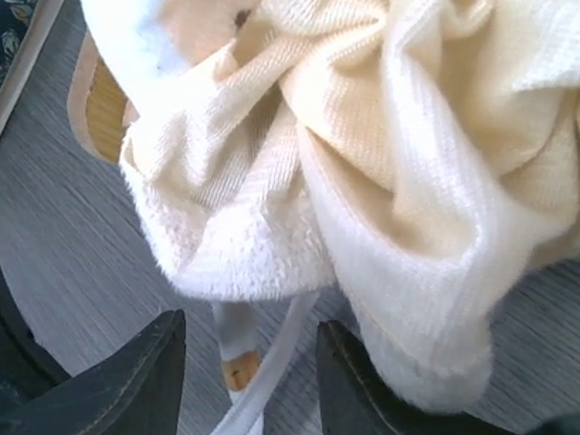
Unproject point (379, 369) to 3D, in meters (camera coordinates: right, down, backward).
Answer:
(0.014, 0.025, -0.090)

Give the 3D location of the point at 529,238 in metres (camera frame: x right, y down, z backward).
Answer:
(0.029, 0.003, -0.069)

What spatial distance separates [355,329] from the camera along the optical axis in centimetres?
20.5

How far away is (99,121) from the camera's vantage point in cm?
14.3

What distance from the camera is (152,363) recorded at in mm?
103

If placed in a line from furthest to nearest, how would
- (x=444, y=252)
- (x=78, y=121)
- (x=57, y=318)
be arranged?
(x=57, y=318) → (x=78, y=121) → (x=444, y=252)

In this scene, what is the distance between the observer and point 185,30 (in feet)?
0.289

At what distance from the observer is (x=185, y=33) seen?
0.089m

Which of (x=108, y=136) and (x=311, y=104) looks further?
(x=108, y=136)

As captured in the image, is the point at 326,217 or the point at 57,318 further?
the point at 57,318

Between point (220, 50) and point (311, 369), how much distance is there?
0.150 meters

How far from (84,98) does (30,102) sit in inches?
10.69

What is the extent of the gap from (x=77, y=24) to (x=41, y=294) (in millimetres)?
172

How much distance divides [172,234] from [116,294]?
20.0cm

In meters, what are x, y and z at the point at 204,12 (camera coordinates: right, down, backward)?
(-0.013, -0.031, -0.086)

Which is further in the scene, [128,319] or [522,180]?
[128,319]

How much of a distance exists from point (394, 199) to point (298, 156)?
19 mm

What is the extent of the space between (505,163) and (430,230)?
0.013 meters

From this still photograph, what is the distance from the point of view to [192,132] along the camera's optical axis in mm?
97

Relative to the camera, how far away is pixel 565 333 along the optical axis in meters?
0.166

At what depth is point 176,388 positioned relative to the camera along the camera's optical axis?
0.122 m

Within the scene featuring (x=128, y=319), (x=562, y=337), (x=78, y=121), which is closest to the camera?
(x=78, y=121)

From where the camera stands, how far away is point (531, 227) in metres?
0.069
